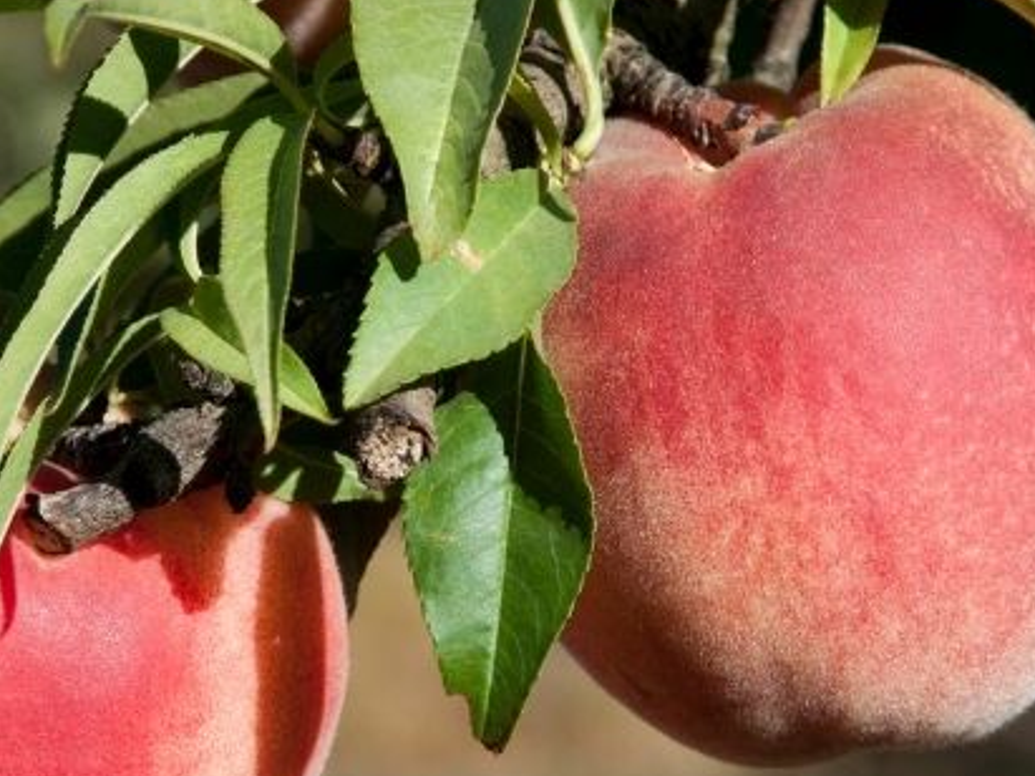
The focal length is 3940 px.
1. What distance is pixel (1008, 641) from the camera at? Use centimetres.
43.5 centimetres
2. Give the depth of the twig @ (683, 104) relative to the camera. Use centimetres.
43.5 centimetres
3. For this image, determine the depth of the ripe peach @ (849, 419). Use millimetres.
421 millimetres
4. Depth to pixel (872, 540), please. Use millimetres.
424 millimetres
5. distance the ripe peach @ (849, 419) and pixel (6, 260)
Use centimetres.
10.5 centimetres
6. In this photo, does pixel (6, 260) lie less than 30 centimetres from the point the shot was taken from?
Nope
